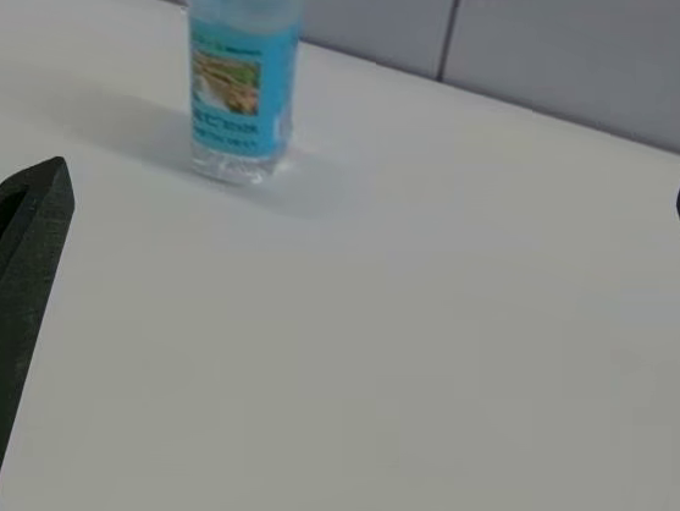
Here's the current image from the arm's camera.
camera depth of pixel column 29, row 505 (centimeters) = 32.3
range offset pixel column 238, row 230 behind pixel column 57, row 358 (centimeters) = 7.5
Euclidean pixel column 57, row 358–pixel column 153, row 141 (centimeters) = 17.7
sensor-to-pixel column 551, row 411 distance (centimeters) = 38.5
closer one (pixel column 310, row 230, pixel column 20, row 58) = pixel column 310, row 230
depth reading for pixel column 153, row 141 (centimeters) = 50.2
